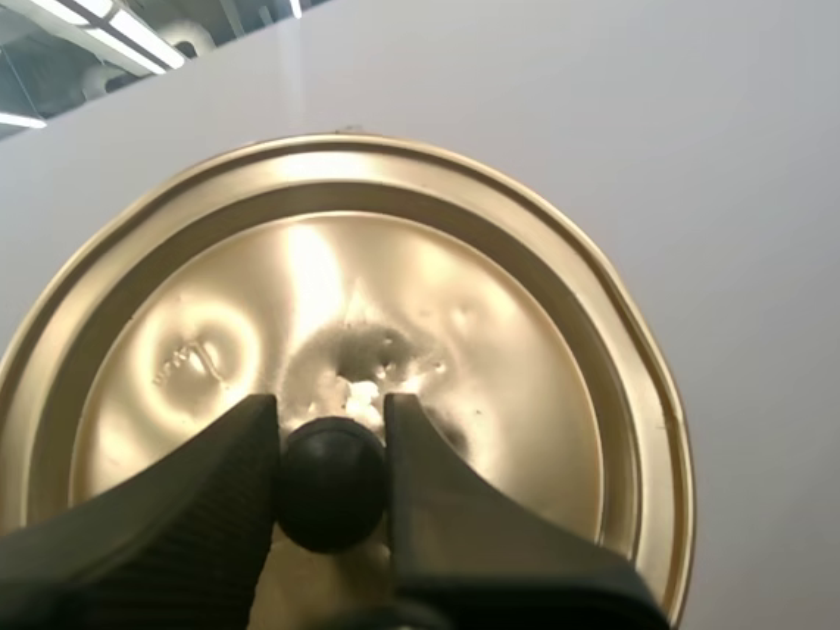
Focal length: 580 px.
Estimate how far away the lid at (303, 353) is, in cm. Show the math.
True size ≈ 15.6 cm
Edges: (25, 322), (677, 396)
Apparent size = sqrt((677 - 25)^2 + (396 - 322)^2) = 656 px
Distance from the camera = focal length * true size / apparent size = 580 * 15.6 / 656 = 13.8 cm
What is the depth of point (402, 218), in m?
0.15
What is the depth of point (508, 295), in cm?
14.8
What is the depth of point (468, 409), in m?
0.14
